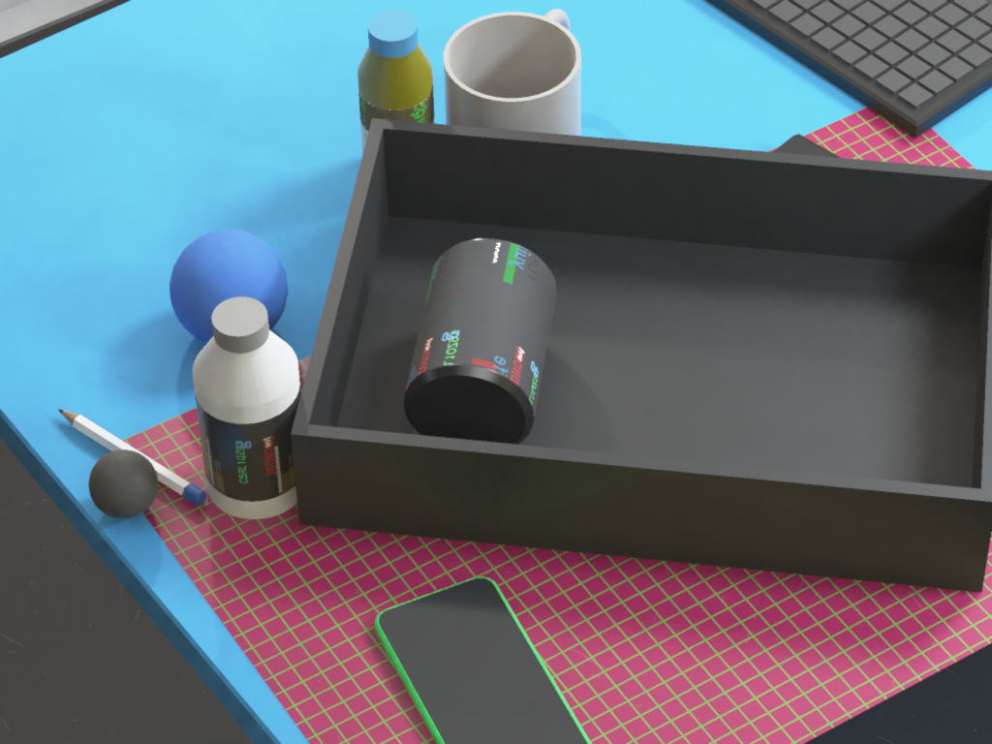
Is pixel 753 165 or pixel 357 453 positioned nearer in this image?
pixel 357 453

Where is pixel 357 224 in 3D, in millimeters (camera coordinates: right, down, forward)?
(-80, -86, 1744)

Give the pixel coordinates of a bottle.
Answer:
(247, 412)

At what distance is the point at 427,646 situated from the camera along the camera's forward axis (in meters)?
1.613

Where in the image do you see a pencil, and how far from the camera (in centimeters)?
(117, 444), 171.7 centimeters

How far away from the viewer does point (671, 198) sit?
1809 millimetres

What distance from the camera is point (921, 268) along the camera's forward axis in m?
1.815

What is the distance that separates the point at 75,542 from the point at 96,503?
0.881 m

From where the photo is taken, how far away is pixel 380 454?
163.2 cm

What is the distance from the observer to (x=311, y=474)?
5.421ft

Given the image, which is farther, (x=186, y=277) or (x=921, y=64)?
(x=921, y=64)

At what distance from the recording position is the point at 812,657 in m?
1.614

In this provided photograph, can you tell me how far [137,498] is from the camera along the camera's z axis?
1666mm

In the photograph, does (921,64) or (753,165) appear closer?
(753,165)

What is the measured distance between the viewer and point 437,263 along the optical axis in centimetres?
174.6

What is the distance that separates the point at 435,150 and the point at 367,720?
0.387 m

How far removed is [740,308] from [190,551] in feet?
1.199

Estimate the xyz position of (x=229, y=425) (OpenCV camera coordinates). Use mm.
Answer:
(-145, 29, 1634)

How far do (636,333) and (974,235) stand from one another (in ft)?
0.693
